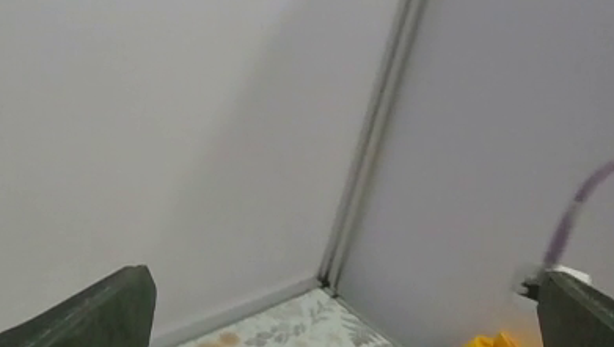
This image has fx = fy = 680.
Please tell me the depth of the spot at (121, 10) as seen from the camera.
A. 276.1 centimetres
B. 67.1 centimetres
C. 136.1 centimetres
B. 67.1 centimetres
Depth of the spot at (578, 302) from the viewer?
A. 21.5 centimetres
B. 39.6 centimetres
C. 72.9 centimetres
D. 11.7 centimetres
D. 11.7 centimetres
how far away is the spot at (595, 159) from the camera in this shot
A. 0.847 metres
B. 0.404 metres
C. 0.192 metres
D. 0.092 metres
A. 0.847 metres
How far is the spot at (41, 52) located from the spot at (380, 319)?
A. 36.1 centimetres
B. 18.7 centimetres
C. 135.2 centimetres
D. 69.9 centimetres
D. 69.9 centimetres
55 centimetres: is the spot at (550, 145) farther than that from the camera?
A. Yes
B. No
A. Yes
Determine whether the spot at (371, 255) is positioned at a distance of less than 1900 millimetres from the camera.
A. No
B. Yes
B. Yes
